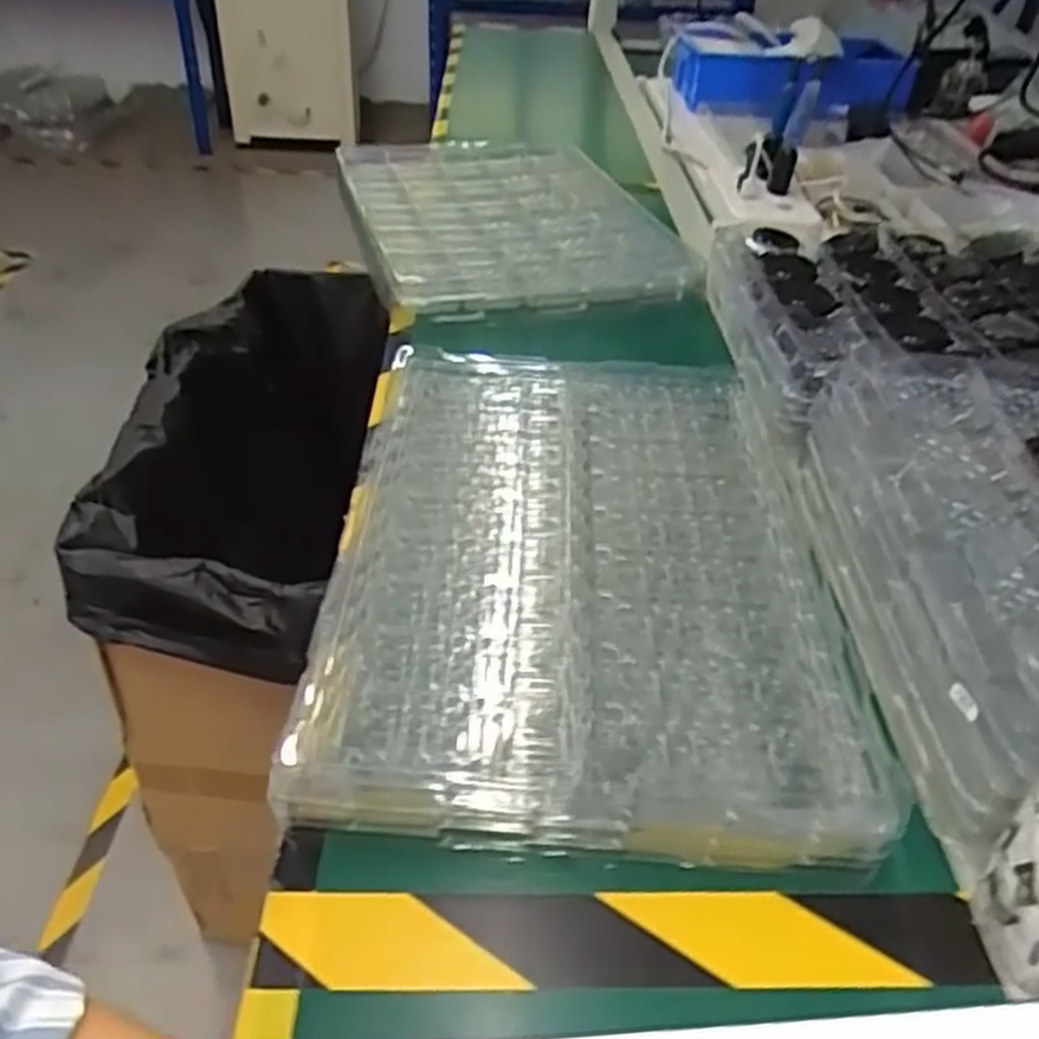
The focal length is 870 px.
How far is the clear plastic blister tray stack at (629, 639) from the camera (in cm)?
50.4
